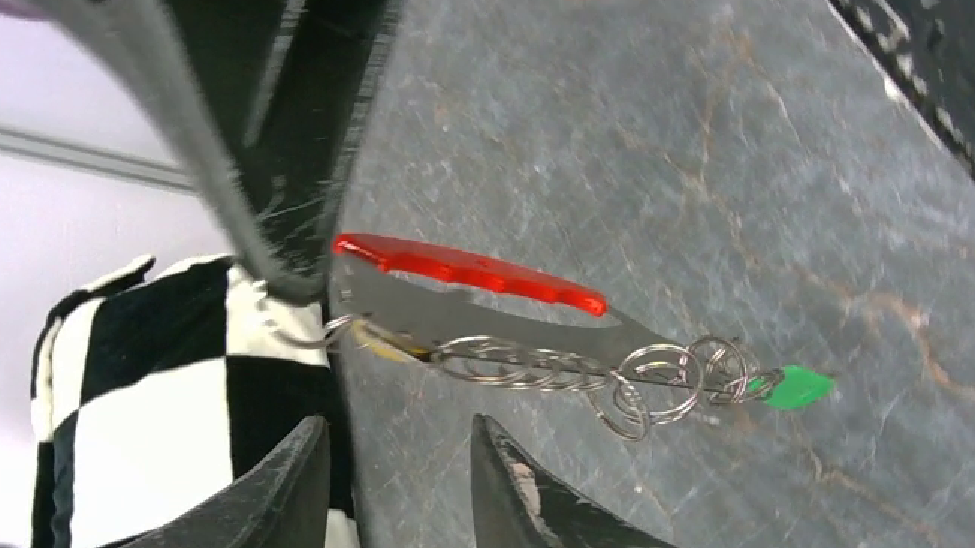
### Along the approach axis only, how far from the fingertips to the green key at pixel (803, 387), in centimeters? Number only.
10.7

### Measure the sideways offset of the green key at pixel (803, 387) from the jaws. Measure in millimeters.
right: 200

